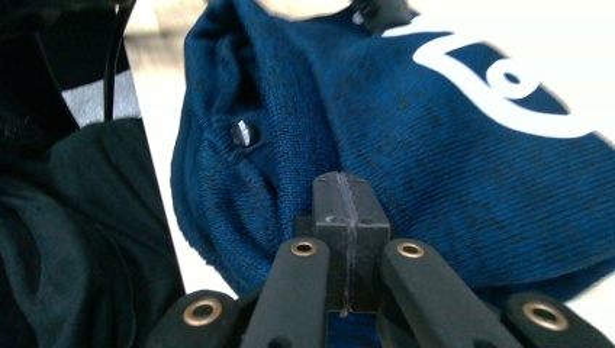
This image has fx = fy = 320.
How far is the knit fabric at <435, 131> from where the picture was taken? around 127 mm
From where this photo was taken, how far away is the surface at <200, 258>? around 157 mm
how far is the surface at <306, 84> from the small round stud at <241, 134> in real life around 38 mm
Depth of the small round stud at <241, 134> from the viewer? around 149 mm
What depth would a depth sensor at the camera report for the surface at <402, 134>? around 128 mm
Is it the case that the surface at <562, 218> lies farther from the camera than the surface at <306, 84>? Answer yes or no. no
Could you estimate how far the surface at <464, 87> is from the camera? around 136 mm
